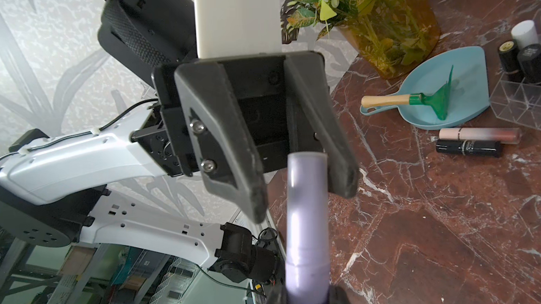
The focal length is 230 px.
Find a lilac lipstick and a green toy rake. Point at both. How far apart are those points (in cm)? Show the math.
Lilac lipstick: pixel (306, 222), depth ≈ 8.8 cm
Green toy rake: pixel (434, 98), depth ≈ 39.6 cm
Gap in the image plane ≈ 24.9 cm
Depth gap = 39.6 − 8.8 = 30.8 cm
Straight-line distance = √(gap in the image plane² + depth gap²) = √(24.9² + 30.8²) = 39.6 cm
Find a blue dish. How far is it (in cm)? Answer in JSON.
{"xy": [467, 71], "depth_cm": 38.5}
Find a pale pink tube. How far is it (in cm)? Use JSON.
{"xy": [479, 134], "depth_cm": 31.5}
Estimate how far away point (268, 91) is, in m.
0.14
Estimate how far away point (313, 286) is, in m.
0.08
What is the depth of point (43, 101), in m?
0.53
